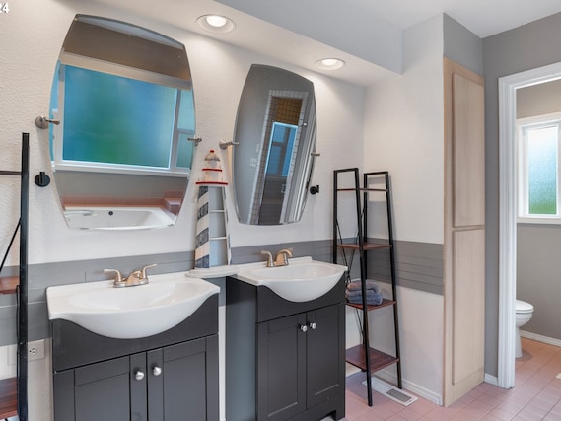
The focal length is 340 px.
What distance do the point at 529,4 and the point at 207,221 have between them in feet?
7.55

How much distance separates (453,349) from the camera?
87.3 inches

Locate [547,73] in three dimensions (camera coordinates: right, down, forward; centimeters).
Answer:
(170, -87, 220)

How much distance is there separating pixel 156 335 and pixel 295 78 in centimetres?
172

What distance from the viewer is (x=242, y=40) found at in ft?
6.30

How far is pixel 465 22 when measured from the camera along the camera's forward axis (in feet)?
7.50

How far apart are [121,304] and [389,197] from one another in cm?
185

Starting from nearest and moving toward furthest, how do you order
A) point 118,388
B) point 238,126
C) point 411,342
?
point 118,388, point 238,126, point 411,342

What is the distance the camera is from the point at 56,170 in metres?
1.47

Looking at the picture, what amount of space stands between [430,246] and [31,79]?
2.31m

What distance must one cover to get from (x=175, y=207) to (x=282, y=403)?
45.3 inches

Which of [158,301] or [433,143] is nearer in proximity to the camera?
[158,301]

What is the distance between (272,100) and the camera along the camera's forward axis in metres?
2.14

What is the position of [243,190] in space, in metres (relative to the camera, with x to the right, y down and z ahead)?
(-0.22, -0.12, 2.05)

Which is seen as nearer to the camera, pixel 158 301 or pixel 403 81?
pixel 158 301

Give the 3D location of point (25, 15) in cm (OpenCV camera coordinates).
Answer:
(-104, -80, 140)

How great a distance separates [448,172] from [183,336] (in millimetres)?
1836

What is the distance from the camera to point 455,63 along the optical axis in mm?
2252

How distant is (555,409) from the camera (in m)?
2.12

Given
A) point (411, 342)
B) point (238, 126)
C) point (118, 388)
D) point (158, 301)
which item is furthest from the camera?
point (411, 342)

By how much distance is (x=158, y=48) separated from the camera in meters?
1.71

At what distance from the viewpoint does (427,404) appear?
2195 mm
